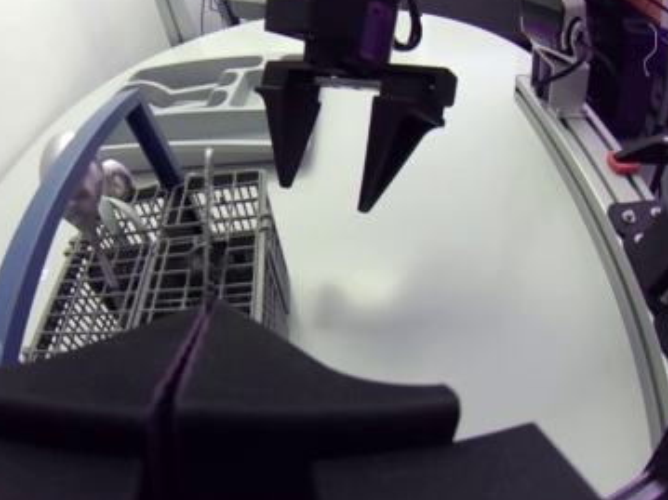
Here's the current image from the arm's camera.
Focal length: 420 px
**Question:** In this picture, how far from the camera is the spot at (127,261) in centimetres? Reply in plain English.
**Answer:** 25.2 centimetres, roughly.

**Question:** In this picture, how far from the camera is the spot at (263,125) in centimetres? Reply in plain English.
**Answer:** 54.9 centimetres, roughly.

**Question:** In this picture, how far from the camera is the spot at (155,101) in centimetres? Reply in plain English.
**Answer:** 65.2 centimetres, roughly.

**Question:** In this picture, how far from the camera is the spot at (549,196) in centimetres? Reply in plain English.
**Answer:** 42.3 centimetres, roughly.

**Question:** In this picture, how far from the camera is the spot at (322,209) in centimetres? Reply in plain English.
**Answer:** 44.8 centimetres, roughly.

